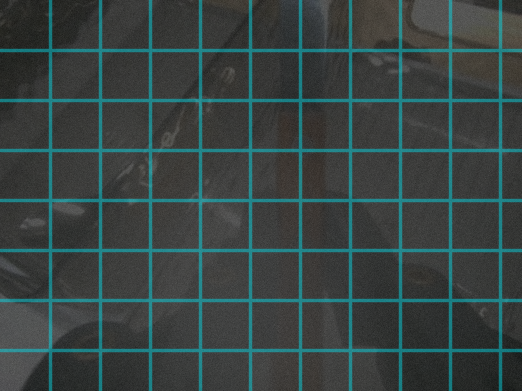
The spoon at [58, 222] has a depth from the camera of 0.223 m.
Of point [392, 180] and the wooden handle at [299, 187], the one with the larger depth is point [392, 180].
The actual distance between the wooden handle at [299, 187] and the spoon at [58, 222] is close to 0.195 m.
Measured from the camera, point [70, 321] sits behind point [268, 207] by 0.135 m.
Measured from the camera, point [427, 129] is 0.237 m away.
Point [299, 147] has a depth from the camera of 0.084 m.
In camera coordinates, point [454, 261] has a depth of 0.200 m.
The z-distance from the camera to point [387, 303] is 0.067 m.
